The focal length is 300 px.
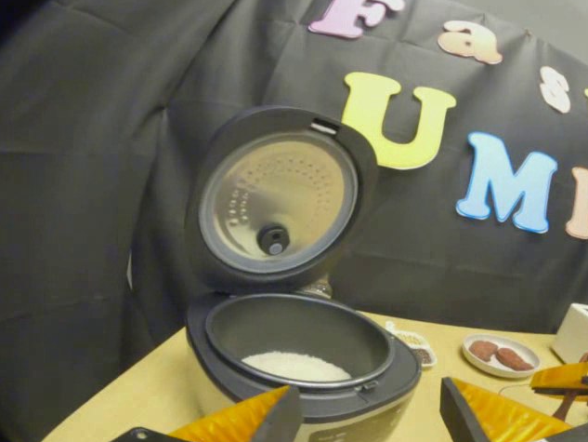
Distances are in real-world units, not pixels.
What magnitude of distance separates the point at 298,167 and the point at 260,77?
62.9cm

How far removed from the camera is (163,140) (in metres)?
0.800

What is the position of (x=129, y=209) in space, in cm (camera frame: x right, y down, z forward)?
(-45.1, -4.1, 71.0)

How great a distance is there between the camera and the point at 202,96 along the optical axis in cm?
80.3

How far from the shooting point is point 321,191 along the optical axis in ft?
1.309

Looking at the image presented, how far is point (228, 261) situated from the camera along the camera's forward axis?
367mm

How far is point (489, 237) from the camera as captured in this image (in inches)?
30.70

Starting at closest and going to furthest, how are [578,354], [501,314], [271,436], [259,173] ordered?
1. [271,436]
2. [259,173]
3. [578,354]
4. [501,314]

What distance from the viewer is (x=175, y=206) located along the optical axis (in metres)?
0.814

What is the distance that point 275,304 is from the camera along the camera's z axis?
15.26 inches

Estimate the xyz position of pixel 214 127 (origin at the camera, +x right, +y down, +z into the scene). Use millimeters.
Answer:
(-247, -307, 810)

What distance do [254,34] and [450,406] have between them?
43.01 inches

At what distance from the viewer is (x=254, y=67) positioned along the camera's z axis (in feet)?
2.652

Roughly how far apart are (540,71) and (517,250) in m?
0.833

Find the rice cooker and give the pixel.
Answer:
(304, 375)

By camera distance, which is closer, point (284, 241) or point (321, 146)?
point (321, 146)

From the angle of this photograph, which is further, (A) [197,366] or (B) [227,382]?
(A) [197,366]

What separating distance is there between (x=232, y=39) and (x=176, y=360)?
0.998 metres
